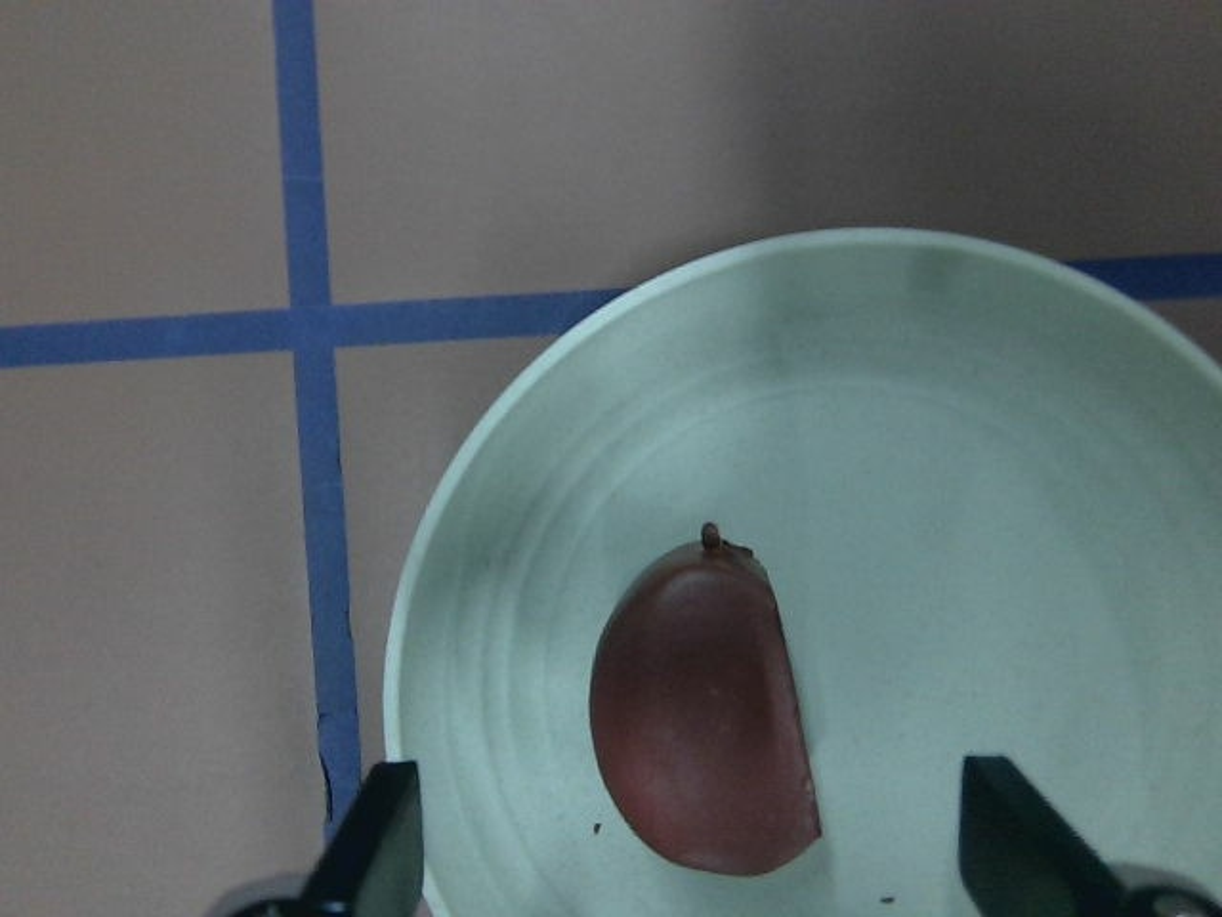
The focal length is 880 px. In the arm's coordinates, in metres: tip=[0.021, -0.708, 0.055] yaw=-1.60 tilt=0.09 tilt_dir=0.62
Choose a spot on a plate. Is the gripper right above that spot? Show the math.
Plate: at (961, 447)
Spot straight below the gripper: (684, 772)
Gap right in the picture ≈ 0.063 m
Gap up in the picture ≈ 0.058 m
Picture right, in the arm's axes = (cos(yaw), sin(yaw)) = (cos(-1.60), sin(-1.60)) = (-0.029, -1.000)
Picture up, in the arm's axes = (-sin(yaw), cos(yaw)) = (1.000, -0.029)
Move = gap right · picture right + gap up · picture up = 0.063 · (-0.029, -1.000) + 0.058 · (1.000, -0.029) = (0.056, -0.065) m
Target = tip + move = (0.021, -0.708) + (0.056, -0.065) = (0.077, -0.773) m
Length of the move = √(0.056² + (-0.065)²) = 0.086 m
Lined up (within 0.02 m)? 0.086 ≥ 0.02, so no
